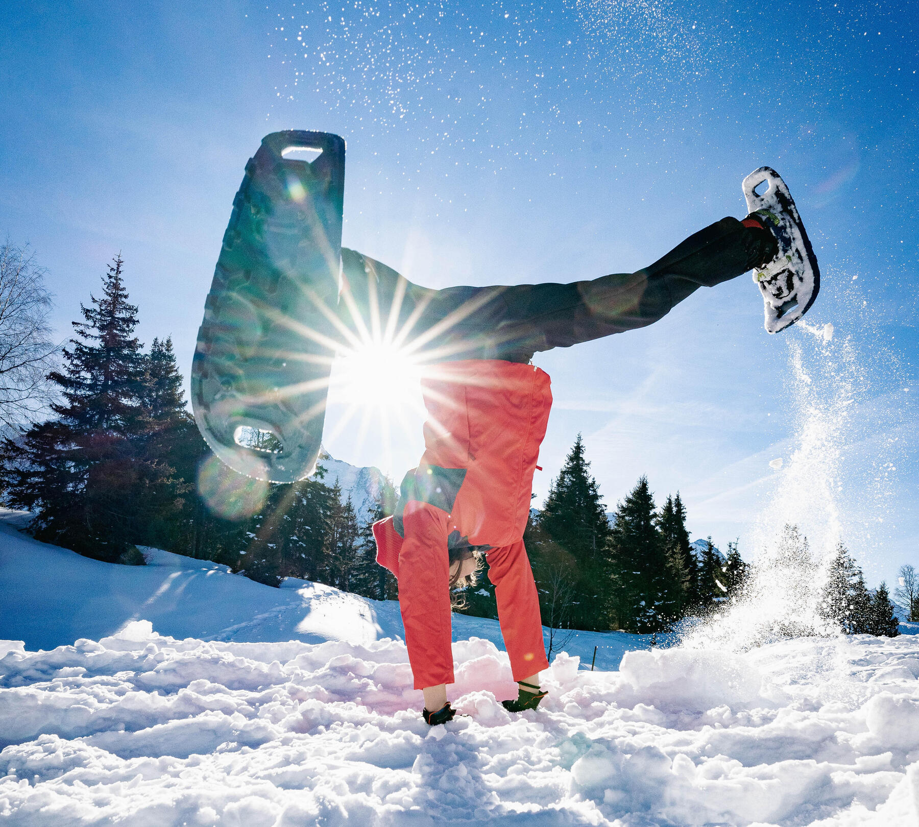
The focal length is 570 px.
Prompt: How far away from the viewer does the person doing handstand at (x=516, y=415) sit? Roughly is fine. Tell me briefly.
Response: I'd estimate 157cm.

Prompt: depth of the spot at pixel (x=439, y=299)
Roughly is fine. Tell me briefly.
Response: It's roughly 150cm from the lens.

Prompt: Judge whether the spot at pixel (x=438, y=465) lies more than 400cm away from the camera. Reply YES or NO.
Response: NO.

